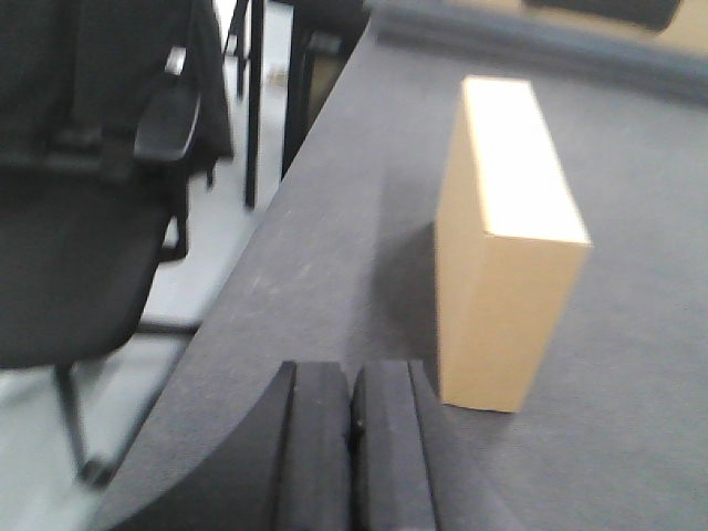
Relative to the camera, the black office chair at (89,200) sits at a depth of 1071 millimetres.
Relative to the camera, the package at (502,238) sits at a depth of 309 millimetres.
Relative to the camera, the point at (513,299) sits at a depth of 335 millimetres.
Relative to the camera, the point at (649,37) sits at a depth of 916 millimetres.
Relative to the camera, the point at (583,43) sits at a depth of 912 millimetres.
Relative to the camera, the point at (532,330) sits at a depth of 345 millimetres.
